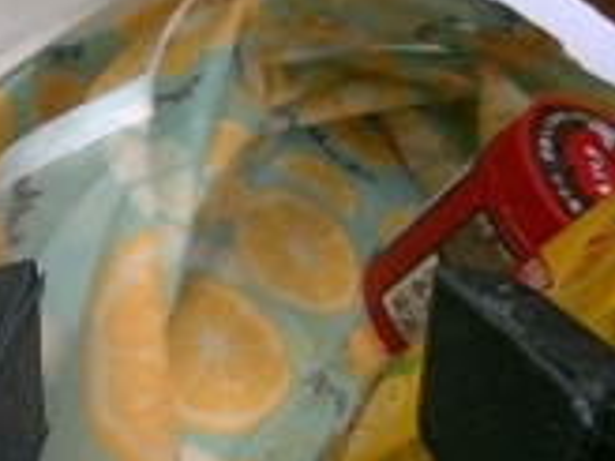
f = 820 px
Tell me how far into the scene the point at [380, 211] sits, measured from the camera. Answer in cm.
The point at [380, 211] sits about 30.8 cm away.
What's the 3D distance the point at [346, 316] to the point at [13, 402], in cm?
My estimate is 19.1 cm.
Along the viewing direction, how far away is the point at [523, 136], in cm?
I'd estimate 23.8 cm.
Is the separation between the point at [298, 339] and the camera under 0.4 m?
yes
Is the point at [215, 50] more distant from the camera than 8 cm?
yes
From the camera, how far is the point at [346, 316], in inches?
Close to 10.6 in.
